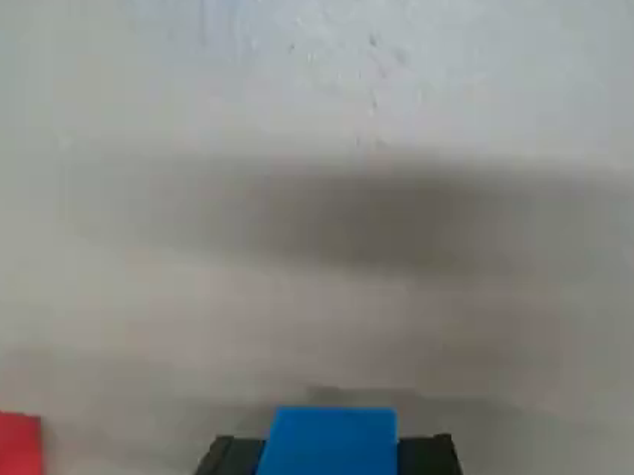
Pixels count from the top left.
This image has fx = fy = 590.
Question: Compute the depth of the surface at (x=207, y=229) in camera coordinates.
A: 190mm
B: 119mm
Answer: A

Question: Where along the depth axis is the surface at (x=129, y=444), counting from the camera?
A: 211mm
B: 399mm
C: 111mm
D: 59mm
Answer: A

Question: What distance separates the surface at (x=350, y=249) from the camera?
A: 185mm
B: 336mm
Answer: A

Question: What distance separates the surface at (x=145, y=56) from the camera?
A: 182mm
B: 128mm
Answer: A

